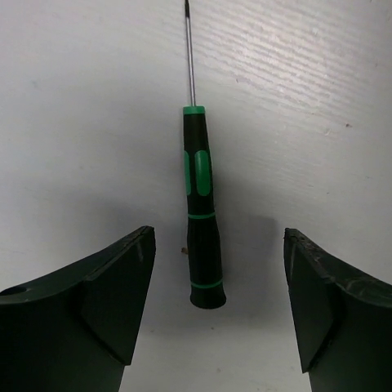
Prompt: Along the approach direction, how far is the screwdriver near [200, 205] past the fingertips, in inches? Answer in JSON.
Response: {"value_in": 0.4}

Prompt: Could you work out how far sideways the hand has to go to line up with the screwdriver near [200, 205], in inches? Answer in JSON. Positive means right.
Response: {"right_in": -0.3}

